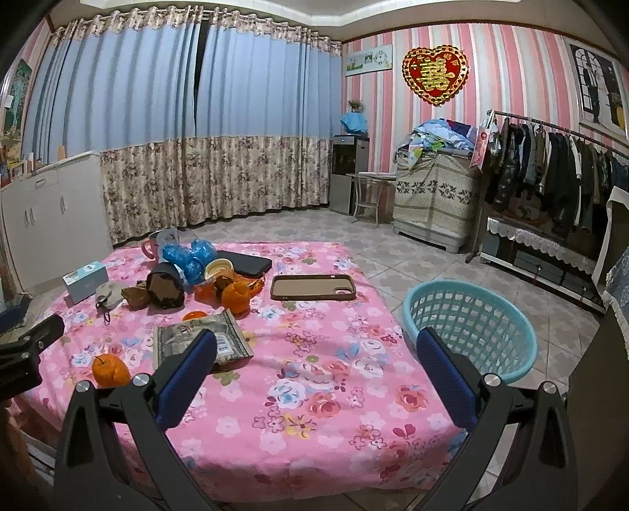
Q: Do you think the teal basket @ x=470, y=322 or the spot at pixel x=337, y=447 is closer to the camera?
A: spot at pixel x=337, y=447
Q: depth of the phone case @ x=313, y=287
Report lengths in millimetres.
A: 444
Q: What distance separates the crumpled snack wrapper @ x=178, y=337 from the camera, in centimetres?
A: 26.8
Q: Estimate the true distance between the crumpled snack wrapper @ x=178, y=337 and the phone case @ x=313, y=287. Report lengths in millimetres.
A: 253
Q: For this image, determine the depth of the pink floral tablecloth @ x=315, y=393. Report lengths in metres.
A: 0.234
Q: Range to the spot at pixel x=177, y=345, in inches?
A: 10.0
